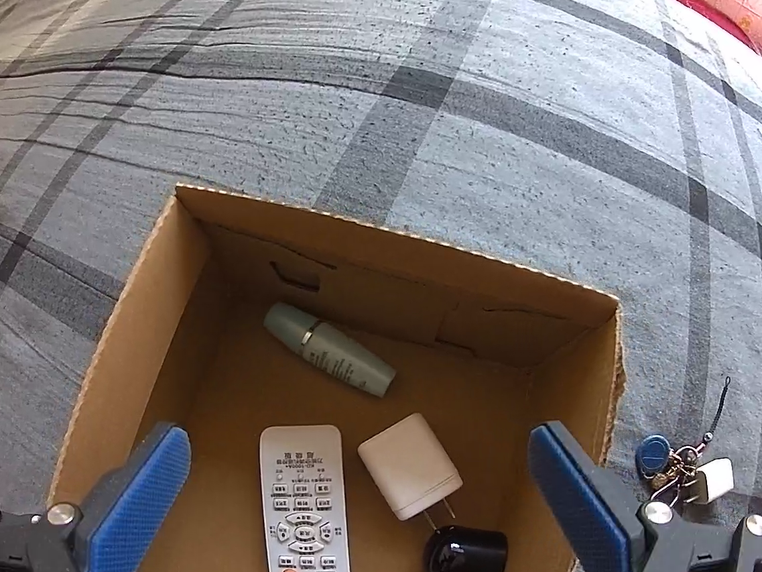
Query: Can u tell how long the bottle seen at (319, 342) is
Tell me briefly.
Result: Roughly 87 millimetres at its longest.
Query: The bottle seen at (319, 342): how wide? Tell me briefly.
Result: Somewhere near 25 millimetres.
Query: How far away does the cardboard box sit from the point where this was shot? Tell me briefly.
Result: Its depth is about 240 millimetres.
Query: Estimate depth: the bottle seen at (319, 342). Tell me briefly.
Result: Its depth is about 245 millimetres.
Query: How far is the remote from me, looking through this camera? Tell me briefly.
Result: Somewhere near 210 millimetres.
